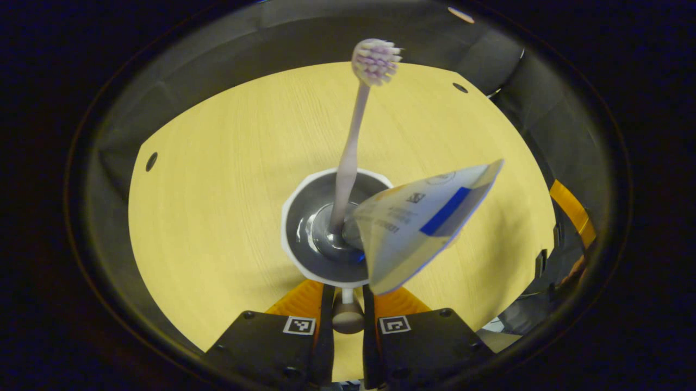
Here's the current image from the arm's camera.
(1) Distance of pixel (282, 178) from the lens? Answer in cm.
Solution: 23.6cm
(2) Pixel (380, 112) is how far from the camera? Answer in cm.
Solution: 28.6cm
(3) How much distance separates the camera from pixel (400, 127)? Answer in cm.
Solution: 27.8cm
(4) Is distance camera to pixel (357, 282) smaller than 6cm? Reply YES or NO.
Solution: NO
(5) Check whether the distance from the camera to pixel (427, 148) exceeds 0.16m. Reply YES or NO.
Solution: YES
